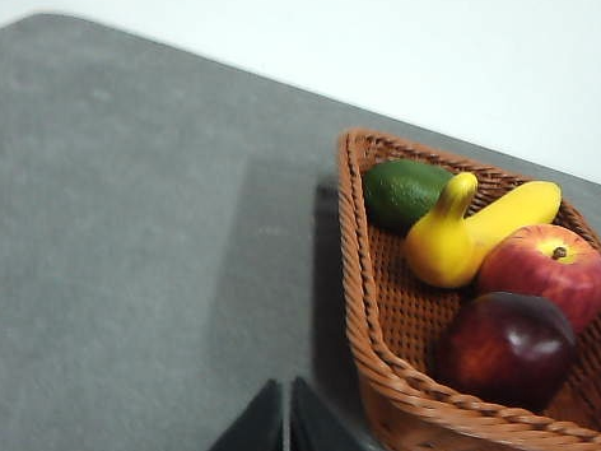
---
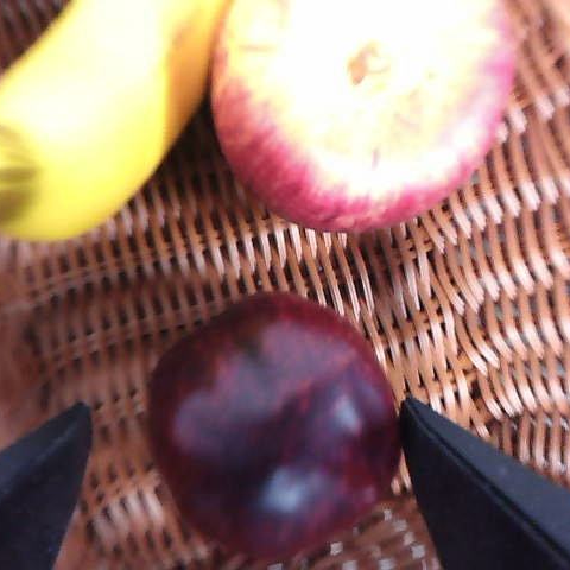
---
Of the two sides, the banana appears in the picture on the left.
